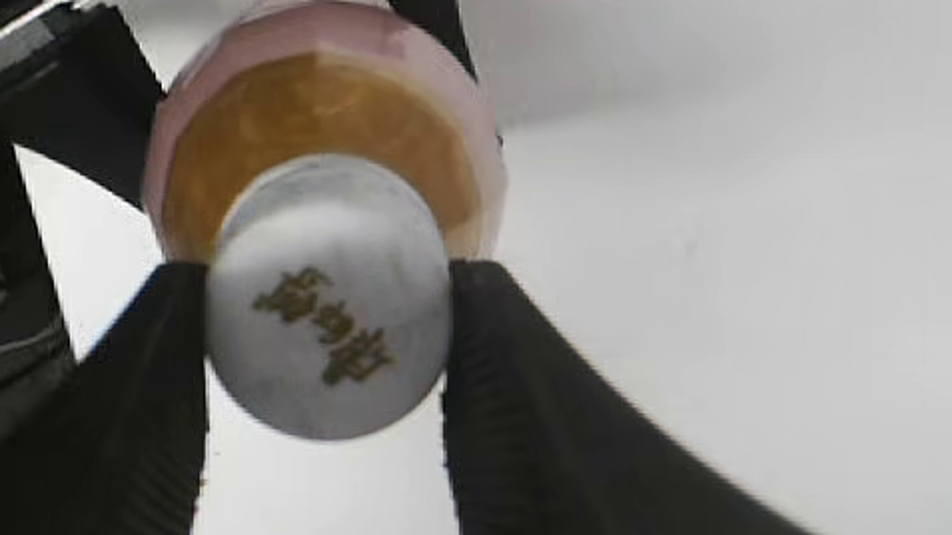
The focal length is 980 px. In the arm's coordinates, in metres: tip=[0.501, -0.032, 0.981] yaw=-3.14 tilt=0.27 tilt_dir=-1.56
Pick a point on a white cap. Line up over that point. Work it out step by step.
White cap: at (330, 320)
Spot straight below the gripper: (330, 336)
Error right in the image ≈ 0.000 m
Error up in the image ≈ 0.008 m
Image right, in the arm's axes = (cos(yaw), sin(yaw)) = (cos(-3.14), sin(-3.14)) = (-1.000, -0.002)
Image up, in the arm's axes = (-sin(yaw), cos(yaw)) = (0.002, -1.000)
Move = error right * image right + error up * image up = 0.000 * (-1.000, -0.002) + 0.008 * (0.002, -1.000) = (0.000, -0.008) m
Goal = tip + move = (0.501, -0.032) + (0.000, -0.008) = (0.501, -0.040) m
Distance to move = sqrt(0.000^2 + (-0.008)^2) = 0.008 m
Lined up before moving (within 0.02 m)? 0.008 < 0.02, so yes
